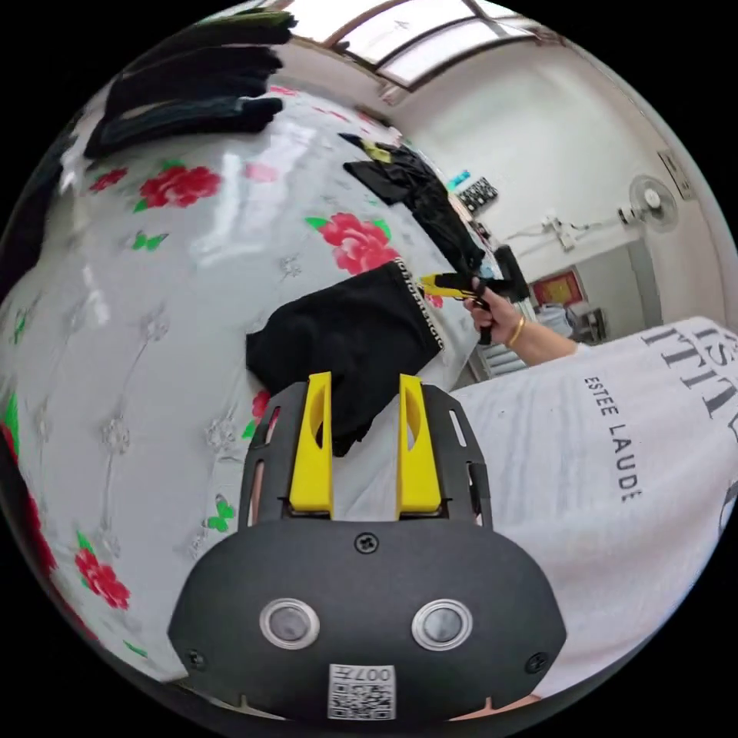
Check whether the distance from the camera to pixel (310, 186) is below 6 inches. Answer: no
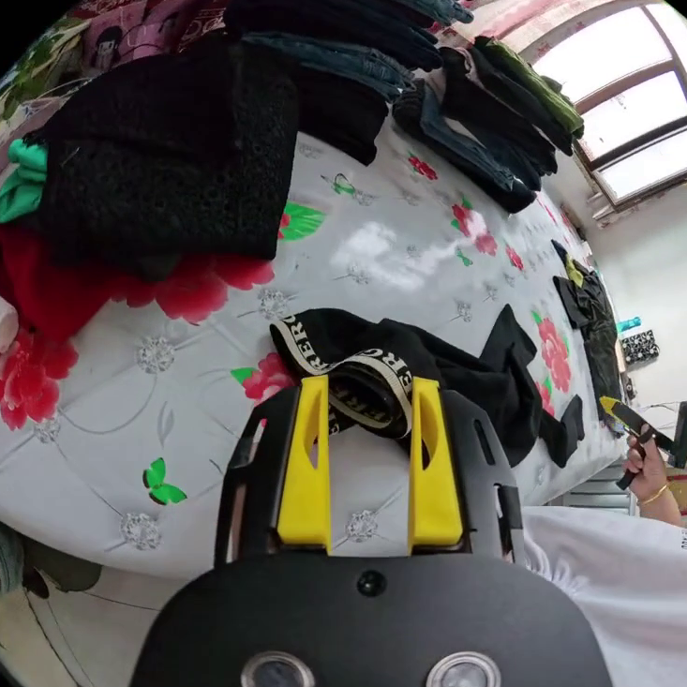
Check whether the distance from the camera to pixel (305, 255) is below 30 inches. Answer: yes
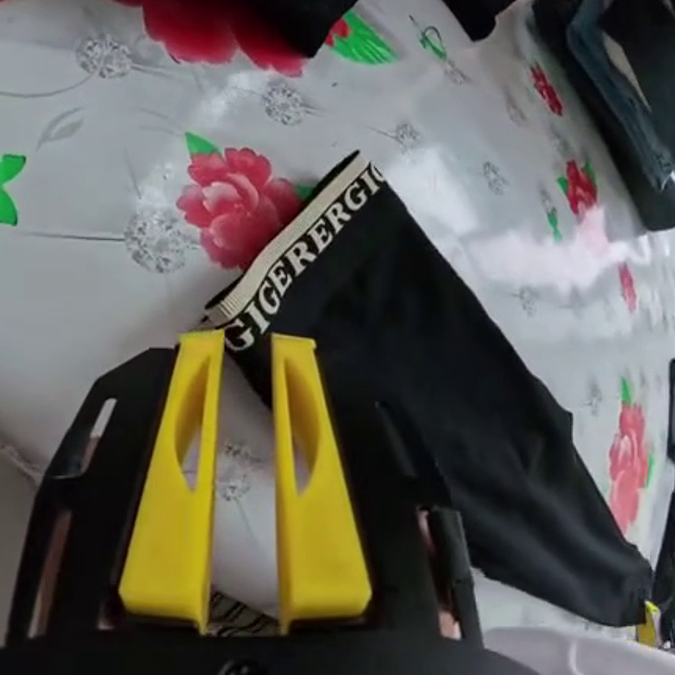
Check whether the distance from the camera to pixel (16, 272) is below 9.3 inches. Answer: yes
